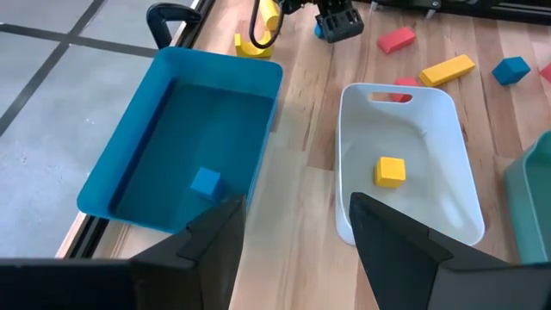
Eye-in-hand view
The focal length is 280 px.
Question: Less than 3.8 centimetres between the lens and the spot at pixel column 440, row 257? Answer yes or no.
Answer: No

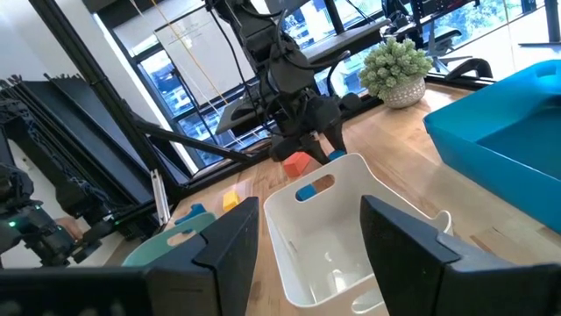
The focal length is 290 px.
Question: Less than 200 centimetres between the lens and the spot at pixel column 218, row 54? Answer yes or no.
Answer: No

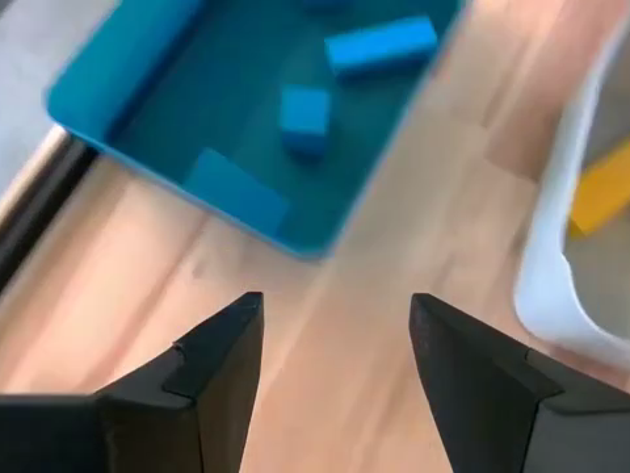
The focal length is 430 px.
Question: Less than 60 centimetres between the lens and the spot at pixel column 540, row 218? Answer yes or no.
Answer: Yes

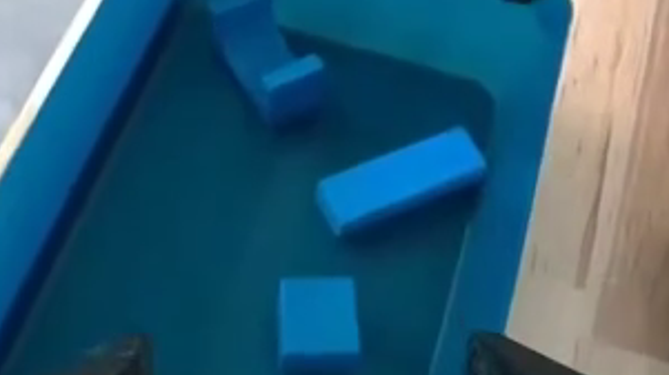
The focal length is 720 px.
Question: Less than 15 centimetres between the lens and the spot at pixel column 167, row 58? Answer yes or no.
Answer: No

